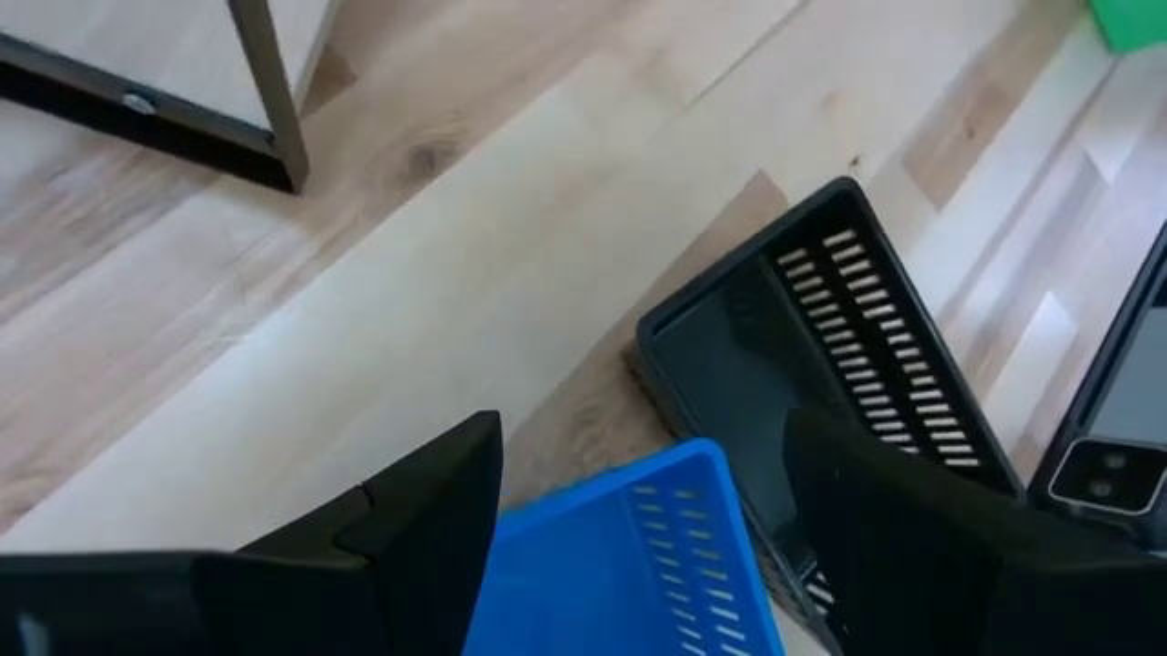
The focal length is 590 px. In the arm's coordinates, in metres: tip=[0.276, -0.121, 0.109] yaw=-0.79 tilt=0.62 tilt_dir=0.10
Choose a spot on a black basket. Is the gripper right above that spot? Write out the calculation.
Black basket: pixel (795, 328)
Spot straight below the gripper: (487, 421)
Offset right in the picture ≈ 0.141 m
Offset up in the picture ≈ 0.040 m
Picture right, in the arm's axes = (cos(yaw), sin(yaw)) = (cos(-0.79), sin(-0.79)) = (0.704, -0.710)
Picture up, in the arm's axes = (-sin(yaw), cos(yaw)) = (0.710, 0.704)
Move = offset right * picture right + offset up * picture up = 0.141 * (0.704, -0.710) + 0.040 * (0.710, 0.704) = (0.128, -0.072) m
Target = tip + move = (0.276, -0.121) + (0.128, -0.072) = (0.404, -0.193) m
Distance to move = sqrt(0.128^2 + (-0.072)^2) = 0.147 m
Lined up (within 0.02 m)? 0.147 >= 0.02, so no
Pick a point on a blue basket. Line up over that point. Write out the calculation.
Blue basket: pixel (622, 565)
Spot straight below the gripper: (487, 421)
Offset right in the picture ≈ 0.053 m
Offset up in the picture ≈ -0.056 m
Picture right, in the arm's axes = (cos(yaw), sin(yaw)) = (cos(-0.79), sin(-0.79)) = (0.704, -0.710)
Picture up, in the arm's axes = (-sin(yaw), cos(yaw)) = (0.710, 0.704)
Move = offset right * picture right + offset up * picture up = 0.053 * (0.704, -0.710) + (-0.056) * (0.710, 0.704) = (-0.002, -0.077) m
Target = tip + move = (0.276, -0.121) + (-0.002, -0.077) = (0.274, -0.198) m
Distance to move = sqrt((-0.002)^2 + (-0.077)^2) = 0.077 m
Lined up before the move (within 0.02 m)? 0.077 >= 0.02, so no
